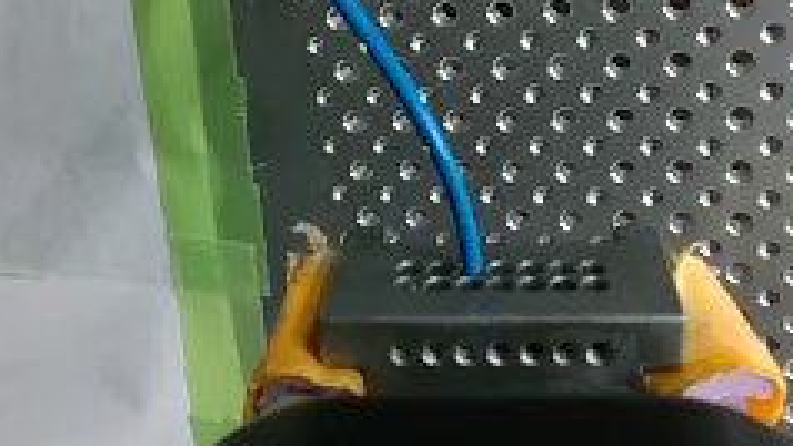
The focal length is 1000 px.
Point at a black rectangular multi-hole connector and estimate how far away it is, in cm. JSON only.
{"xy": [554, 324], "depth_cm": 11.3}
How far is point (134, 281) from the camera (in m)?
0.437
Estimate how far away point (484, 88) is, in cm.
36.1
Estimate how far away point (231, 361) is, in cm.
43.8
